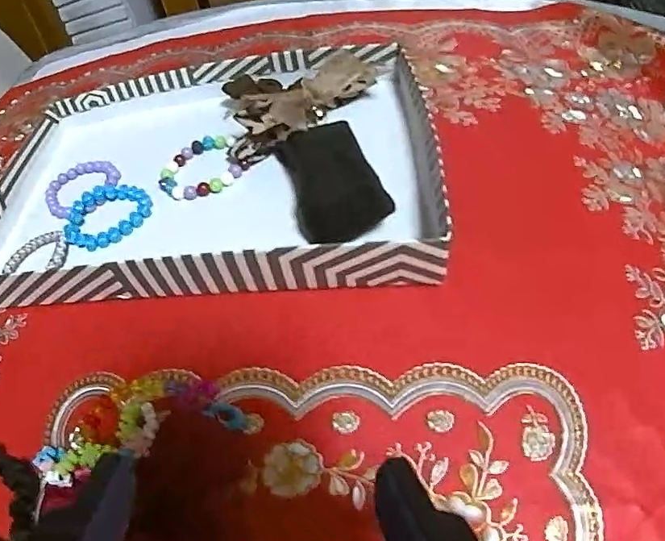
What's the camera's distance to point <512, 517>?
Answer: Roughly 18.5 centimeters
How far do you reckon point <605, 218> is from point <261, 478>?
Answer: Roughly 26.4 centimeters
Please compare point <605, 218> and point <261, 478> and say which is nearer to the camera.
Answer: Point <261, 478>
Estimate the distance between the camera and point <371, 514>.
Answer: Roughly 19.2 centimeters
I'd like the distance from the camera to point <525, 219>.
Answer: Roughly 29.4 centimeters
